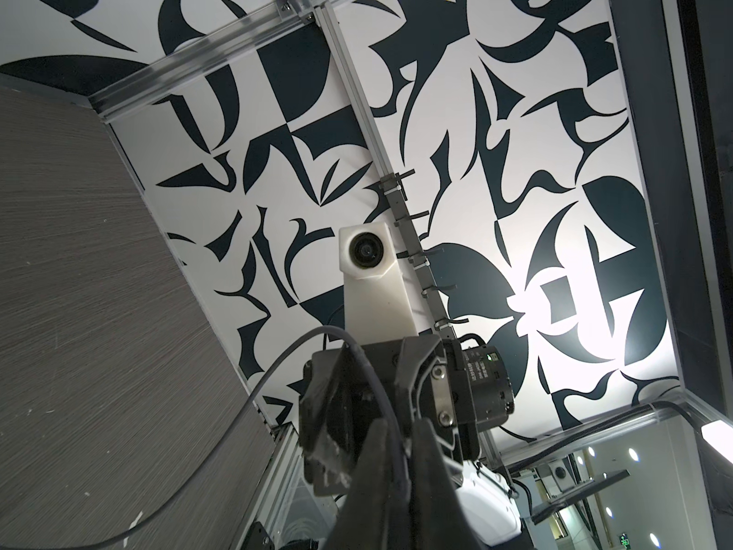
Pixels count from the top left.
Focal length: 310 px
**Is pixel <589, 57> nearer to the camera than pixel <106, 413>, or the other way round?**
pixel <106, 413>

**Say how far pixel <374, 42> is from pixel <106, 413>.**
69.5 centimetres

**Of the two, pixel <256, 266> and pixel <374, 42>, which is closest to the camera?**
pixel <374, 42>

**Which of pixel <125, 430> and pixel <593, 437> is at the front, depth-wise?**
pixel <125, 430>

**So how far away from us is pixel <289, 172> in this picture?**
65.1 centimetres

